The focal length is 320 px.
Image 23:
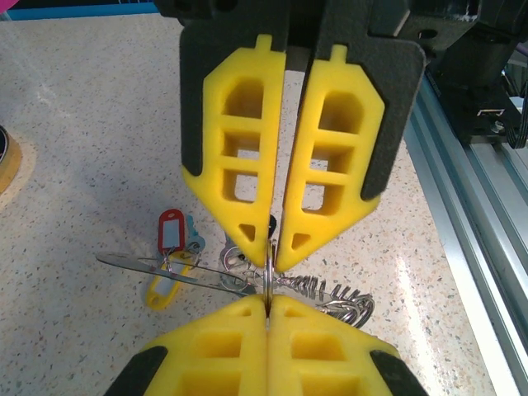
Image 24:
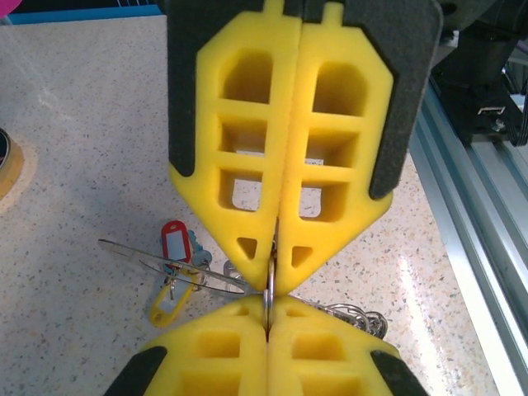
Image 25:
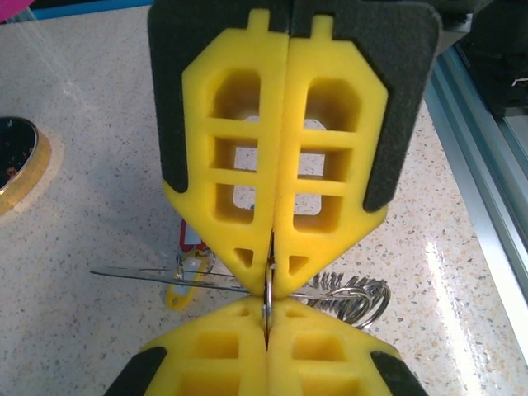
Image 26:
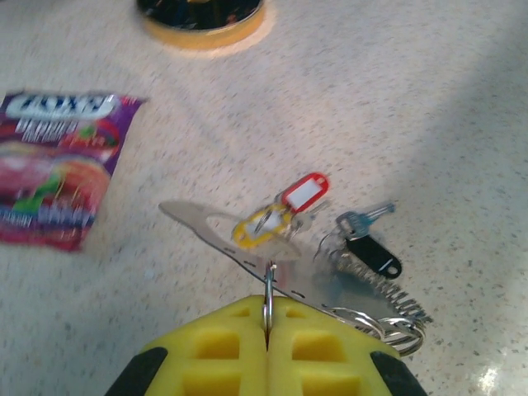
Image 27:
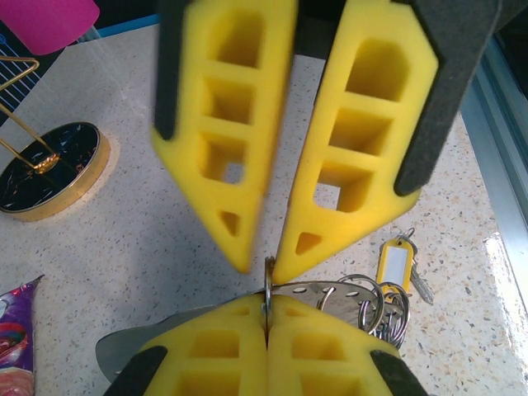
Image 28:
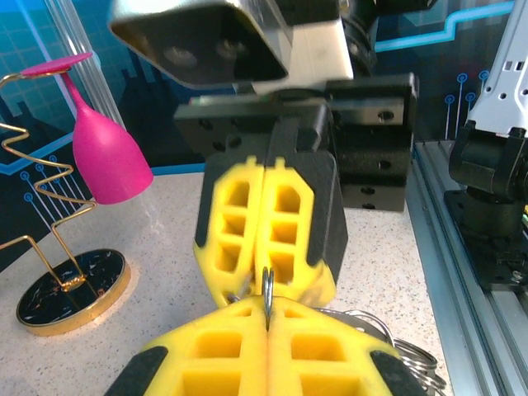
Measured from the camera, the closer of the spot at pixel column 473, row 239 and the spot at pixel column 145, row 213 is the spot at pixel column 473, row 239.
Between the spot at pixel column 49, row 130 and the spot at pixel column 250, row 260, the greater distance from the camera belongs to the spot at pixel column 49, row 130.
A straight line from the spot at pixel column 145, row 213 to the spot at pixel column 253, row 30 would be 24.8 in long.
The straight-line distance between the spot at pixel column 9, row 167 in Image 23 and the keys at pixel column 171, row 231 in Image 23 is 7.8 in.
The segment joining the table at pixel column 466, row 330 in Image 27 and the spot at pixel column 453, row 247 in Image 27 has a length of 2.3 in.
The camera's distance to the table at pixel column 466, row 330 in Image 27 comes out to 8.0 in.
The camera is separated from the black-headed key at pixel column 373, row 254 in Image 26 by 9.7 in.
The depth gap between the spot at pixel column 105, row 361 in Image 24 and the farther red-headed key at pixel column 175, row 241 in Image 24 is 1.8 in.
